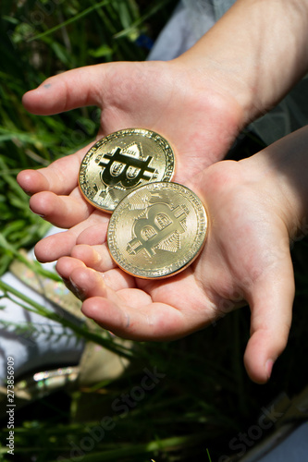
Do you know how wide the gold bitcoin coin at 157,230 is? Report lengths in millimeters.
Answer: Around 40 millimeters across.
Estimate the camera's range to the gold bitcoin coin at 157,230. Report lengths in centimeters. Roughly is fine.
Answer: Approximately 26 centimeters.
